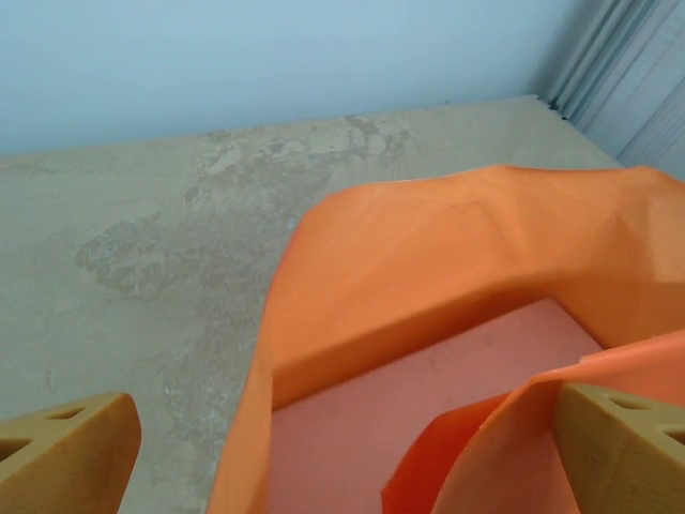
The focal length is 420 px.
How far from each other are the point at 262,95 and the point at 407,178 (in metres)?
0.209

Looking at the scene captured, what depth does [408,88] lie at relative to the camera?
616mm

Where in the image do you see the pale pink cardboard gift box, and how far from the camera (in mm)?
[448,369], 157 mm

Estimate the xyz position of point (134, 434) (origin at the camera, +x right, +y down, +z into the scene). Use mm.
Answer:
(-46, 41, 94)

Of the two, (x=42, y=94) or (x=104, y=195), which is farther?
(x=42, y=94)

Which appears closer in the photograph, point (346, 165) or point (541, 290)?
point (541, 290)

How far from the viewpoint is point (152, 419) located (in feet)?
0.855

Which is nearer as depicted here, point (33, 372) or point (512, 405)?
point (512, 405)

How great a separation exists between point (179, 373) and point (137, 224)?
14.6 cm

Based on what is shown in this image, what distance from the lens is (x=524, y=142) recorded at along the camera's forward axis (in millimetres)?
566

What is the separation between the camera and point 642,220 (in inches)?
5.66

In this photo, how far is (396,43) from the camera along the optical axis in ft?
1.797

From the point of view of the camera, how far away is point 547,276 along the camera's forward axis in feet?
0.543

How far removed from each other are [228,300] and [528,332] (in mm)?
227

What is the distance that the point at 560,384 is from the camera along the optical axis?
0.300ft

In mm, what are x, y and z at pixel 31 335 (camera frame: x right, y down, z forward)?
(-209, 55, 281)

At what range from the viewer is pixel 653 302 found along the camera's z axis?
15.3cm

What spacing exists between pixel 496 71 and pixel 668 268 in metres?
0.626

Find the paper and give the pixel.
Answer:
(448, 246)
